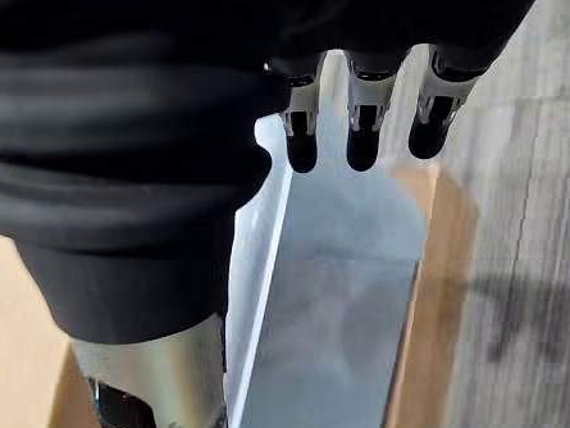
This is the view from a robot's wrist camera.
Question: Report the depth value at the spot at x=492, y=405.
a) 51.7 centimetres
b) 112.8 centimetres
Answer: a)

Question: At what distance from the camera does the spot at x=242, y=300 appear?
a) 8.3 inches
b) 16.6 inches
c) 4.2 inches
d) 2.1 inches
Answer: a)

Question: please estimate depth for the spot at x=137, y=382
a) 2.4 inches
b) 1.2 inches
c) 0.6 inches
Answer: a)

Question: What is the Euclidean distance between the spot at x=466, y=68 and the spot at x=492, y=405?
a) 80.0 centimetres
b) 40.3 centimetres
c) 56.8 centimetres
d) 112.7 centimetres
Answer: c)

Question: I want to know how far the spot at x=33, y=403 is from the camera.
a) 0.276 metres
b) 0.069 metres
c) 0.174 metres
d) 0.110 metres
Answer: c)

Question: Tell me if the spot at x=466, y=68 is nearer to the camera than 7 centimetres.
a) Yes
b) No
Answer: b)

